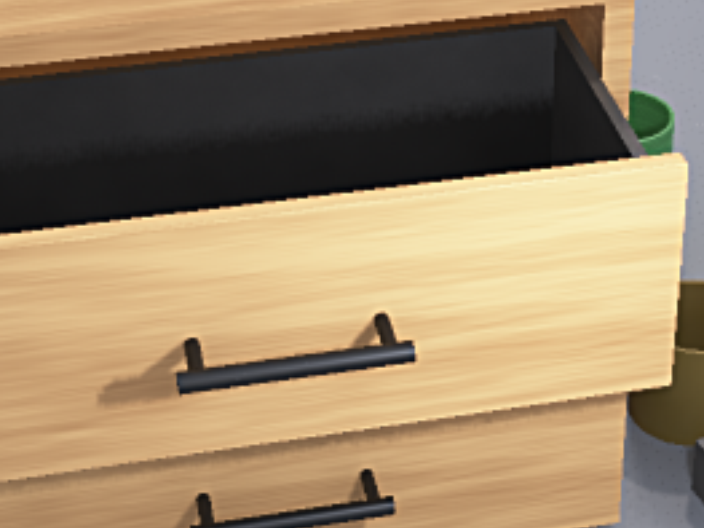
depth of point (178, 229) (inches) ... 34.4
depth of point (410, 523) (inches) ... 43.0
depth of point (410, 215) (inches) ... 35.2
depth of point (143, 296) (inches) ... 35.1
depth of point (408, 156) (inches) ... 44.1
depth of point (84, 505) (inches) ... 41.0
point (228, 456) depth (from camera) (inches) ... 41.0
